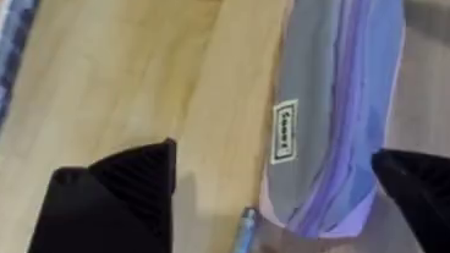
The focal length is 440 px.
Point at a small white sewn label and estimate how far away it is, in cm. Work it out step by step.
Pixel: (285, 109)
Endpoints: (283, 162), (285, 102)
Span in the image = √((285 − 283)² + (162 − 102)²) = 60 px
Actual span ≈ 4.0 cm
Depth = focal length × actual span ÷ span in the image = 440 × 4.0 ÷ 60 = 29.3 cm
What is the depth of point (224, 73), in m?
0.364
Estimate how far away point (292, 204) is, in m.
0.266
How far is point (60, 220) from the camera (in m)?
0.121
